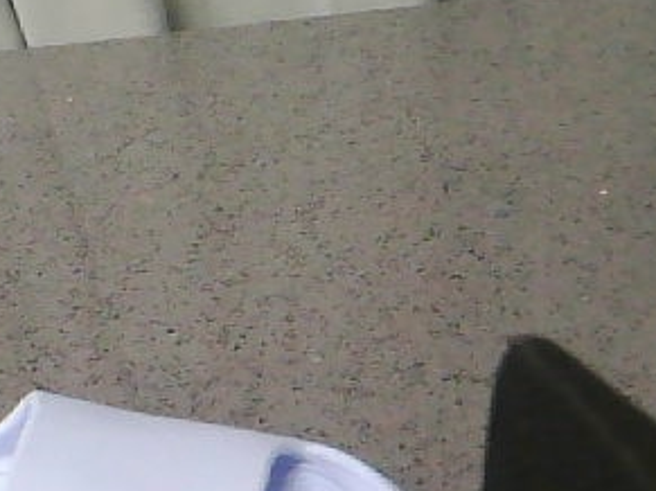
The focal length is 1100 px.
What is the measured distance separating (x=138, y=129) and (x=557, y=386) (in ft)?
1.65

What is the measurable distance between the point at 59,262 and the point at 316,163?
0.432 feet

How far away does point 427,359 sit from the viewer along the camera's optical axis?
1.381 ft

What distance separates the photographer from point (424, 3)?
65.4cm

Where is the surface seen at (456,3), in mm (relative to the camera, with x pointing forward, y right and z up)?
(648, 76, 142)

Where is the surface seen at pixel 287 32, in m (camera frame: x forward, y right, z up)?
(0.649, -0.024, 0.127)

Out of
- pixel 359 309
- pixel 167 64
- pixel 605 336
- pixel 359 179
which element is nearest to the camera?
pixel 605 336

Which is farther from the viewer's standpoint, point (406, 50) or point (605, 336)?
point (406, 50)

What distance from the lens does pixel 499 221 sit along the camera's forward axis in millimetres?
479

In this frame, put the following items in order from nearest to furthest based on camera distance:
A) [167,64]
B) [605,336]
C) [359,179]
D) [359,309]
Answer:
[605,336] < [359,309] < [359,179] < [167,64]

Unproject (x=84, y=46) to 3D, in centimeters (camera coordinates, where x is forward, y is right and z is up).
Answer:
(67.7, -15.3, 12.5)

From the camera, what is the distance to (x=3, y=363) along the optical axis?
451mm

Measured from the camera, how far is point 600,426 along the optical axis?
0.10m

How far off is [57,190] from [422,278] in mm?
202

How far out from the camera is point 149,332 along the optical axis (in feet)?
1.49

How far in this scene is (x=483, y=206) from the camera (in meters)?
0.49

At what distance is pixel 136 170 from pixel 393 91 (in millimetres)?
141

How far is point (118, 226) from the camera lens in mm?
516

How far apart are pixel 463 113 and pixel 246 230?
0.13 metres

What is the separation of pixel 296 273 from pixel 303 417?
3.23 inches

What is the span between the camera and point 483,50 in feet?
1.96

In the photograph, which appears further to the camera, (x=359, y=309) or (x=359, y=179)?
(x=359, y=179)

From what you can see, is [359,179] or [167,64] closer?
[359,179]
